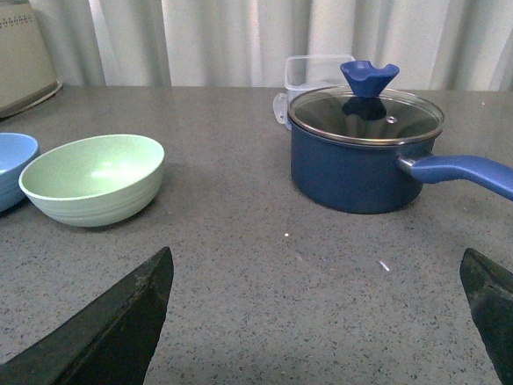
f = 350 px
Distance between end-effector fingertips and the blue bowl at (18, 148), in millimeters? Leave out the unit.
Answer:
443
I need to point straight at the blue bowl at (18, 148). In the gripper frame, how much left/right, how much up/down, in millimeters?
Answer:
left by 317 / down by 103
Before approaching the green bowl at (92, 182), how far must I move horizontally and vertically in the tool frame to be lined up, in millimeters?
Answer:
left by 229 / down by 138
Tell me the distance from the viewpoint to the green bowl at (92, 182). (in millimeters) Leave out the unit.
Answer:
406
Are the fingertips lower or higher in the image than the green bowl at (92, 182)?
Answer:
lower
